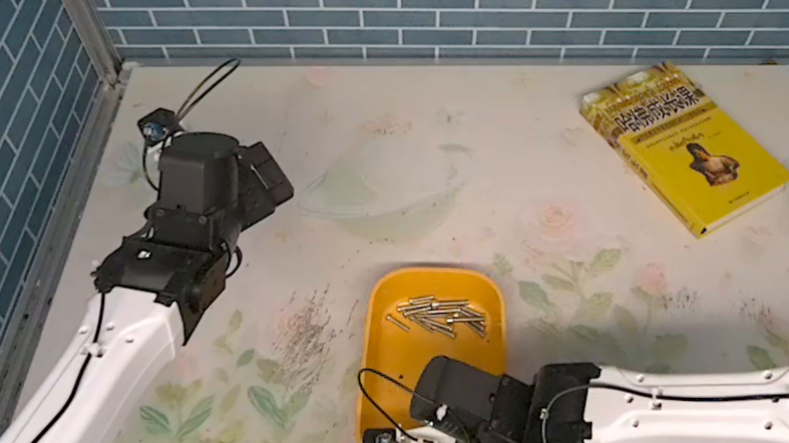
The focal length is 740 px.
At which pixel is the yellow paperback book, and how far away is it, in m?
(712, 173), 1.054 m
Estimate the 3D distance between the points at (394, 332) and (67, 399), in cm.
50.2
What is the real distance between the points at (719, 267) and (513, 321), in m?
0.299
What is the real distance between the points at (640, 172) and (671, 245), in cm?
11.7
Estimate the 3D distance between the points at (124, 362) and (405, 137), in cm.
67.6
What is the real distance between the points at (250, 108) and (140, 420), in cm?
49.7
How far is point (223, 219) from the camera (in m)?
0.670
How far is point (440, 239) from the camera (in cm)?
102.5
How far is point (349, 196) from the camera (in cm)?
107.1
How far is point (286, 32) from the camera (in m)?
1.228
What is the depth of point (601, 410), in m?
0.558
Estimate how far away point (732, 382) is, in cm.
51.0
